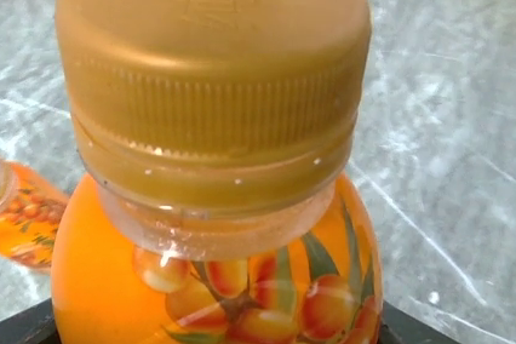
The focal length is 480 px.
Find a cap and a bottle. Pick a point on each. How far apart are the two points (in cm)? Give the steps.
Cap: at (215, 53), depth ≈ 4.8 cm
Bottle: at (217, 296), depth ≈ 6.6 cm
Difference in the image plane ≈ 2.7 cm
Depth difference = 6.6 − 4.8 = 1.8 cm
Distance = √(difference in the image plane² + depth difference²) = √(2.7² + 1.8²) = 3.2 cm
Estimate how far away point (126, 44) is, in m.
0.05
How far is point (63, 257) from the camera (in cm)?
8.1
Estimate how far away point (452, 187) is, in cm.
34.5
